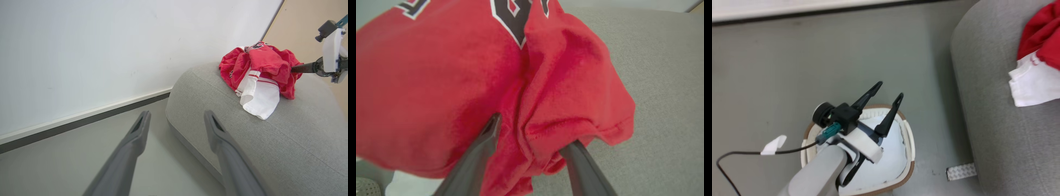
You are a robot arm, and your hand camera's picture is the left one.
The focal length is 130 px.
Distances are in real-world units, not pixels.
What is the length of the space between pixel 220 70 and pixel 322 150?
1.056 feet

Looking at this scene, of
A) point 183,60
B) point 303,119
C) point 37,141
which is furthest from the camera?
point 183,60

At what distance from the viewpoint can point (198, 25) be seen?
2.125ft

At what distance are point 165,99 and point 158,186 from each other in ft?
1.586

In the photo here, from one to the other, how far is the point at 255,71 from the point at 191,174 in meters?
0.407

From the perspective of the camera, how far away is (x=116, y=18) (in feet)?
1.291

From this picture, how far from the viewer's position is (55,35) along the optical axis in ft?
1.049

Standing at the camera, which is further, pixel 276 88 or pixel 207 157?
pixel 207 157

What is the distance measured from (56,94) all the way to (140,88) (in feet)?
1.038

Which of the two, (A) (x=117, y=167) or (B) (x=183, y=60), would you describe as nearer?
(A) (x=117, y=167)

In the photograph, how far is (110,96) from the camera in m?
0.543

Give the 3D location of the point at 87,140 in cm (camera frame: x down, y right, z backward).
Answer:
(13.4, -33.0, -48.8)

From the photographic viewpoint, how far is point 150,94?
0.703 meters

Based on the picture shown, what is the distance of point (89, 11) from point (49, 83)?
0.767 ft

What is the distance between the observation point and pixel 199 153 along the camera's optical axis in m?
0.462

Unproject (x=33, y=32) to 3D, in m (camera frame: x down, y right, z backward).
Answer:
(-0.169, -0.335, -0.287)

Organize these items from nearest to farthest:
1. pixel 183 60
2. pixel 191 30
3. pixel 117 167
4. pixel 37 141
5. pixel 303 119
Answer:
1. pixel 117 167
2. pixel 303 119
3. pixel 37 141
4. pixel 191 30
5. pixel 183 60

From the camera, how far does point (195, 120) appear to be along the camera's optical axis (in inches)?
16.84

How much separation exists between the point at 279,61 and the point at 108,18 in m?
0.479

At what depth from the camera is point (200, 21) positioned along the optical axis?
64.0cm

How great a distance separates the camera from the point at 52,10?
0.948ft

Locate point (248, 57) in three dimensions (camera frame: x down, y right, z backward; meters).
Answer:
(-0.130, 0.200, -0.359)

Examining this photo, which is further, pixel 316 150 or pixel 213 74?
pixel 213 74
